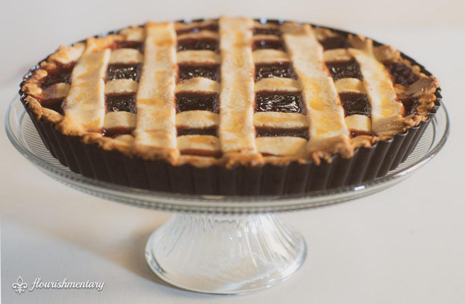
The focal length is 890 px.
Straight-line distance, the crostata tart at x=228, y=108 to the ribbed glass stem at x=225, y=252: 0.11 m.
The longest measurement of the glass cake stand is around 0.27 m.
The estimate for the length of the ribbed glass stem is 0.11 m.
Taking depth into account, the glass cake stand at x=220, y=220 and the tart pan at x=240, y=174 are 0.12 m apart.
